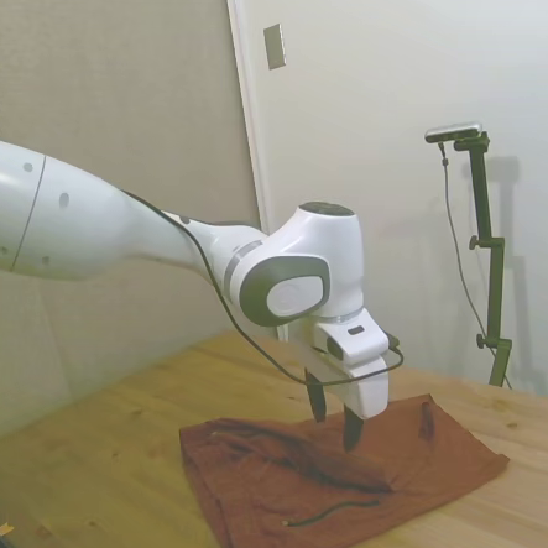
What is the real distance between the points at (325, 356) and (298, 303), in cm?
14.0
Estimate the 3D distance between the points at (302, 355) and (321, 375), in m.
0.052
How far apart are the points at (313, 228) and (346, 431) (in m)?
0.290
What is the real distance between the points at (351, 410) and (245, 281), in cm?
23.8
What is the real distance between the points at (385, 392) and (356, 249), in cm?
17.7
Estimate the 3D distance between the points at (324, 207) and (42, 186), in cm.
29.0
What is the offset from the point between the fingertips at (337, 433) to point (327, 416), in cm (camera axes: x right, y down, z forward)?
-1.3, -1.7, 2.8
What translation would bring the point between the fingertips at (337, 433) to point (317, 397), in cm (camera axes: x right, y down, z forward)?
-2.9, -5.1, 0.6
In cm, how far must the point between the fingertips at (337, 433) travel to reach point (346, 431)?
6.1
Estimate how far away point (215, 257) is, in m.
0.589
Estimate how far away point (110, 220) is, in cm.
42.8
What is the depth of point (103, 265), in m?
0.448
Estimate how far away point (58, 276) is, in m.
0.424
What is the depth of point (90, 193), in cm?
41.4
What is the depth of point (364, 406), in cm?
58.0
